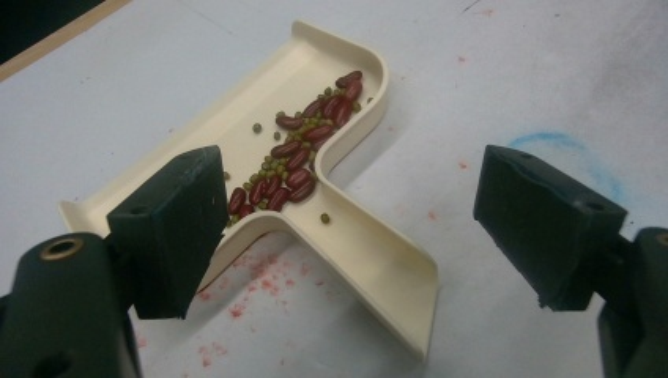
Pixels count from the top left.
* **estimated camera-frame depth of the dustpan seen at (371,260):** 0.143 meters
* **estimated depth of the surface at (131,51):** 0.282 meters
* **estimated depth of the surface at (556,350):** 0.112 meters
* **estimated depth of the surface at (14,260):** 0.191 meters
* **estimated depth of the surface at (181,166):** 0.091 meters
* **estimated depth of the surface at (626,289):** 0.061 meters
